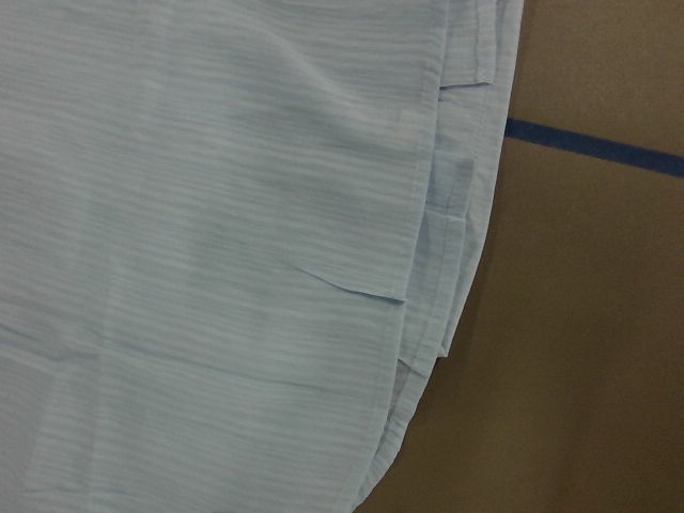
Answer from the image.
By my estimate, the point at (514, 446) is 9 inches from the camera.
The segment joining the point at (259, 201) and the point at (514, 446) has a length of 7 inches.
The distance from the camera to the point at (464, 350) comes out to 10 inches.
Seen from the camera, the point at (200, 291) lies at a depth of 10 inches.
